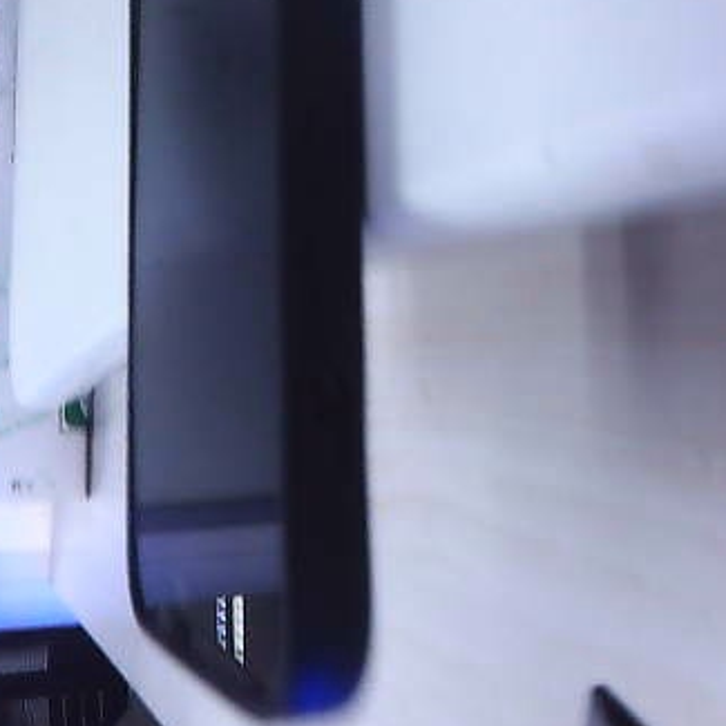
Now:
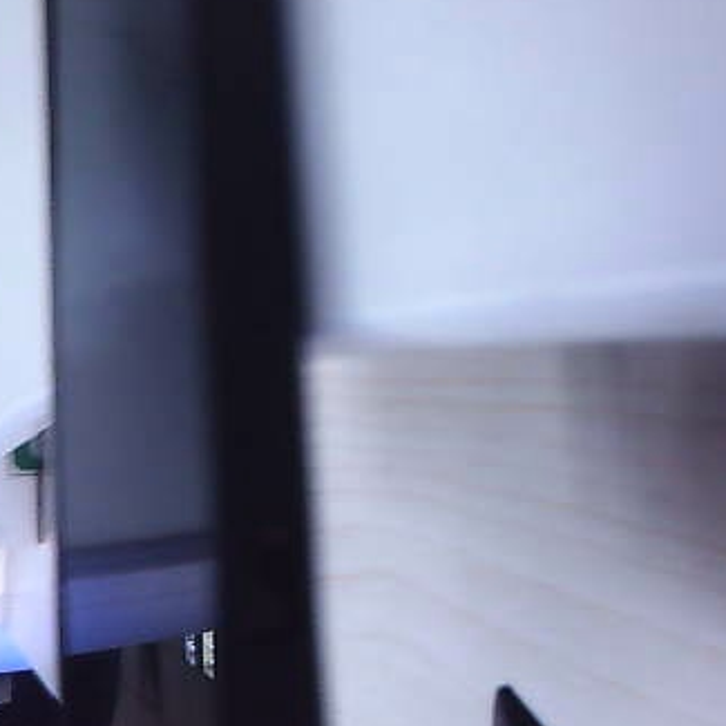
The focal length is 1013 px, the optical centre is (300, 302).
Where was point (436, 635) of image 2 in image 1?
[467, 549]
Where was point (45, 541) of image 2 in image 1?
[93, 497]
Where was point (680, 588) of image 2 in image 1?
[688, 484]
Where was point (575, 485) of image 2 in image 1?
[598, 401]
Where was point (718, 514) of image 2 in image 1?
[723, 415]
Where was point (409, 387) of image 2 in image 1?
[449, 324]
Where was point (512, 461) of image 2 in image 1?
[542, 383]
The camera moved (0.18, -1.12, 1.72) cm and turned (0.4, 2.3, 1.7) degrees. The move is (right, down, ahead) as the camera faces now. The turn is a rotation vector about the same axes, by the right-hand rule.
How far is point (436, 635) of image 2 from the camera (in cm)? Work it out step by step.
Same point in image 1: (467, 549)
Lens distortion: small
Without the rotation = (467, 549) rotated by (-0.4, -2.3, -1.7) degrees = (433, 551)
Parallax in y = 551 - 635 = -84 px
Pixels from centre = 551 - 302 = 249 px
Depth = (focal length × move down - pixels from centre × move ahead) / parallax = (1013 × (-1.12) - 249 × 1.72) / (-84) = (-1134.56 - 428.28) / (-84) = -1562.84 / (-84) = 18.6 cm
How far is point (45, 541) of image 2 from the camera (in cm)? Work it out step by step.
Same point in image 1: (93, 497)
Lens distortion: small
Without the rotation = (93, 497) rotated by (-0.4, -2.3, -1.7) degrees = (56, 513)
Parallax in y = 513 - 541 = -28 px
Pixels from centre = 513 - 302 = 211 px
Depth = (focal length × move down - pixels from centre × move ahead) / parallax = (1013 × (-1.12) - 211 × 1.72) / (-28) = (-1134.56 - 362.92) / (-28) = -1497.48 / (-28) = 53.5 cm
